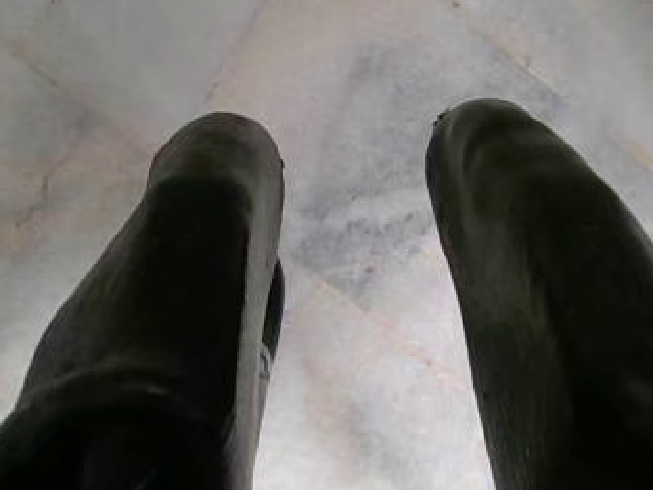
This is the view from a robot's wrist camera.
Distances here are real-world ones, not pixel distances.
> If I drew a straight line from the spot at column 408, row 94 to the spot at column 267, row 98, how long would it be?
I get 0.120 m.
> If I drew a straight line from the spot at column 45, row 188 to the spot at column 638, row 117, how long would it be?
I get 0.511 m.
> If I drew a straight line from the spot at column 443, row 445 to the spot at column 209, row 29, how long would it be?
I get 0.407 m.
